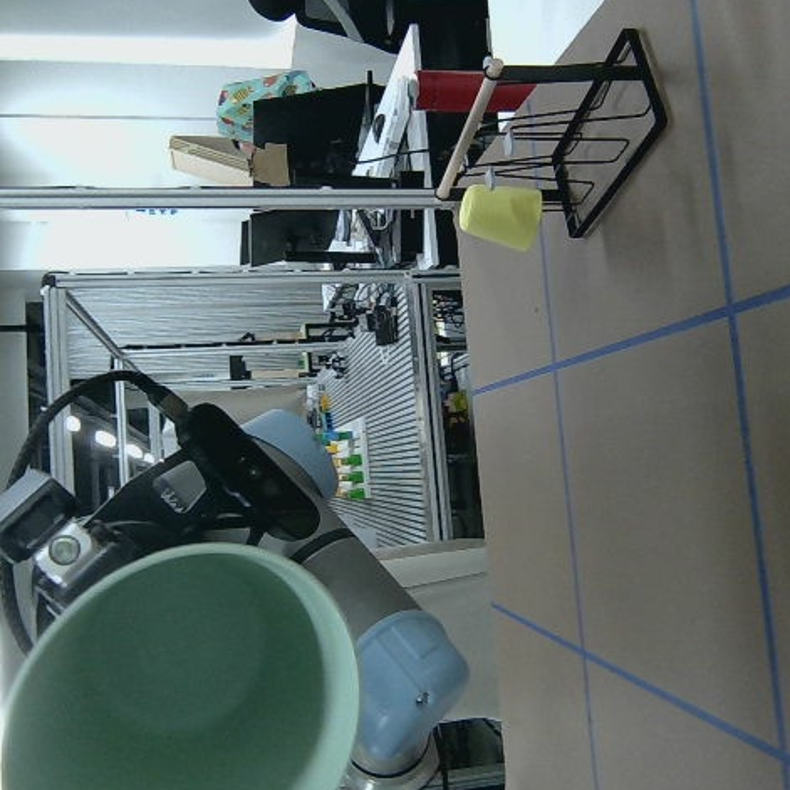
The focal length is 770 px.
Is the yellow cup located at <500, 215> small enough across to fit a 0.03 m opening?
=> No.
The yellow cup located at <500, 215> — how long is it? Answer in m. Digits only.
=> 0.094
